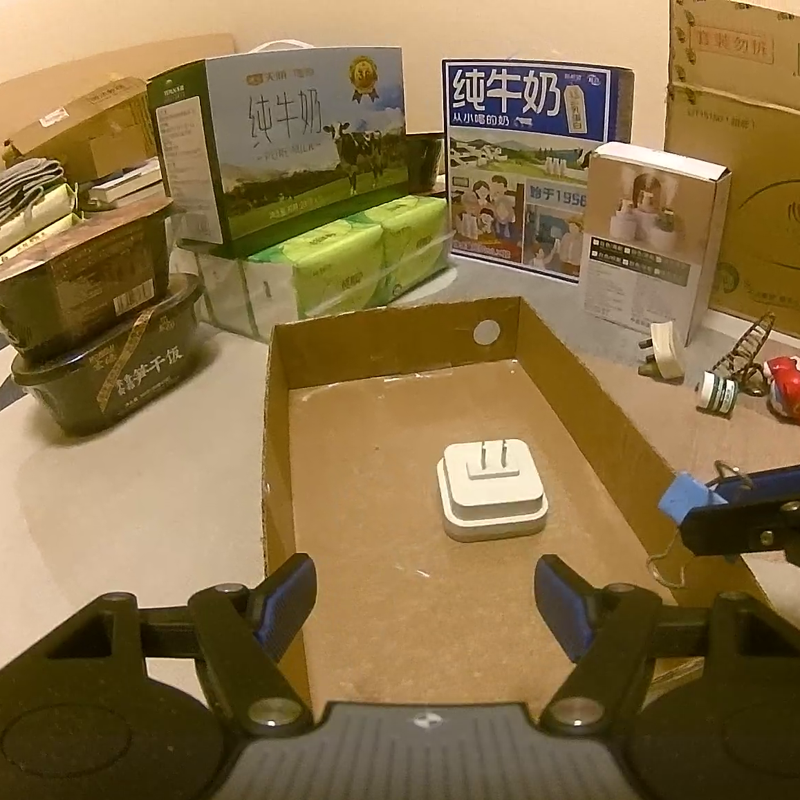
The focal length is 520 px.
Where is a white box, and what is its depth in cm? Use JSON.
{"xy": [653, 222], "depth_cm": 43.5}
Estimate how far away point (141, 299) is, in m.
0.40
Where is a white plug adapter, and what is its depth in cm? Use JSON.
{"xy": [492, 491], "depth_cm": 29.8}
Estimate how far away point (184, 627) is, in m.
0.08
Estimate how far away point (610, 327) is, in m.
0.52
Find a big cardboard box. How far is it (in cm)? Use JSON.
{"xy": [419, 616], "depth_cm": 26.5}
